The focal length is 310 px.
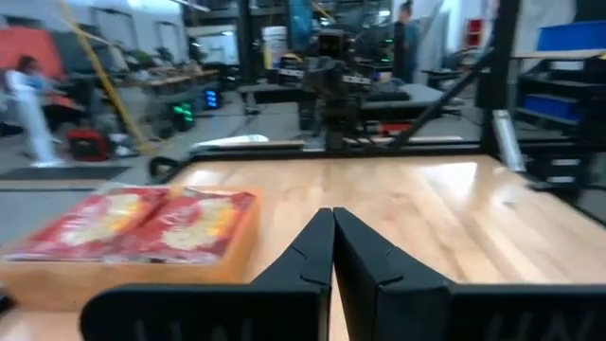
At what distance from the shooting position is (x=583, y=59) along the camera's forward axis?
67.1 centimetres

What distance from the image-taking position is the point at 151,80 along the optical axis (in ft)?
13.953

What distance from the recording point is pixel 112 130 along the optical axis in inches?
147.57

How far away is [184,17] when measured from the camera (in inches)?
190.44

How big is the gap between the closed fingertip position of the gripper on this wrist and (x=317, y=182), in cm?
50.7

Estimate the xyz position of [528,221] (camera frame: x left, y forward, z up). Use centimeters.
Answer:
(-32.3, 44.0, -6.9)

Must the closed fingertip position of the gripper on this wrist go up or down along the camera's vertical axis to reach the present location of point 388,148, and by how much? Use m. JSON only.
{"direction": "up", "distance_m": 0.080}

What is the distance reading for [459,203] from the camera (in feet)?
1.651

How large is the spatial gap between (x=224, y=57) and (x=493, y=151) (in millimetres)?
5011

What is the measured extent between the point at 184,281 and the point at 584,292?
12.10 inches

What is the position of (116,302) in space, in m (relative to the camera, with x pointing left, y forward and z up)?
(0.022, 0.035, -0.015)

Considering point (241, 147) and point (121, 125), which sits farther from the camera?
point (121, 125)

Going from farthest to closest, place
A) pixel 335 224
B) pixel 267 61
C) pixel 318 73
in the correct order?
pixel 267 61, pixel 318 73, pixel 335 224

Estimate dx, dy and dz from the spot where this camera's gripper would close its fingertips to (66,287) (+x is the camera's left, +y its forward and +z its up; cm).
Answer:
(25.0, 19.5, -9.5)

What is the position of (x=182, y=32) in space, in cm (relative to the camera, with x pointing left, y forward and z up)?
(198.6, 490.1, 226.8)

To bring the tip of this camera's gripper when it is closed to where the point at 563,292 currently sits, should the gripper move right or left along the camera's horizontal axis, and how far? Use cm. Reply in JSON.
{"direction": "right", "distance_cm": 2.0}

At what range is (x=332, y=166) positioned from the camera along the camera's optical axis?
0.693 meters

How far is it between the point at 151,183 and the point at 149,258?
1.214 feet

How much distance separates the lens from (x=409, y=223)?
45.4 centimetres

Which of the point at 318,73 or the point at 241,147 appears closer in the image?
the point at 318,73

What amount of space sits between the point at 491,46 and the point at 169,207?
708 millimetres

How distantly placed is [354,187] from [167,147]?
150.61 inches

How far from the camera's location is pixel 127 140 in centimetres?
376.8

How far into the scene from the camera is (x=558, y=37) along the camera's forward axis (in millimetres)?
2251

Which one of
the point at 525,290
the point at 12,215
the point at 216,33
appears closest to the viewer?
the point at 525,290

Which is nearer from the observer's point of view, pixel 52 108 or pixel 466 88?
pixel 466 88

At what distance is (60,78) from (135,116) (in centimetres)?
88.6
